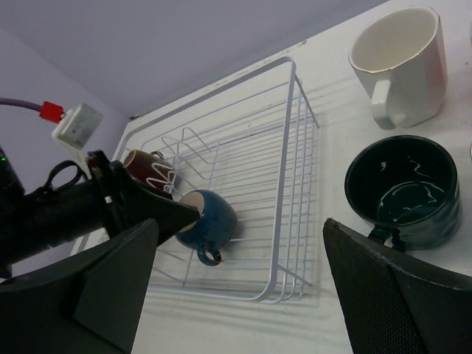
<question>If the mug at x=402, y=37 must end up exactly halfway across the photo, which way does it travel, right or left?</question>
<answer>left</answer>
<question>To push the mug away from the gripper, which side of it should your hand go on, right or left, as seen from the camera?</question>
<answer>left</answer>
